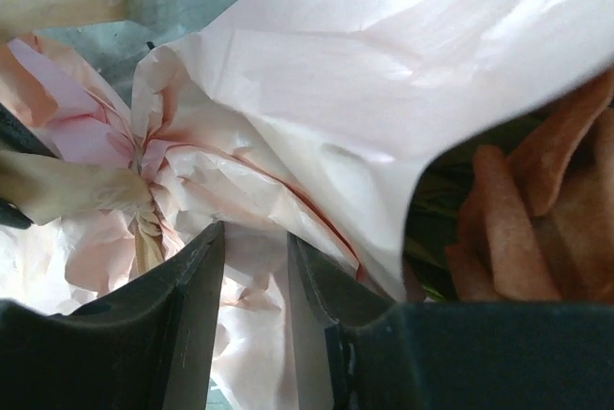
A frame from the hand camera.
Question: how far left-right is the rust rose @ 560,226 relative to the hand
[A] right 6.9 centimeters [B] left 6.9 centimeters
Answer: A

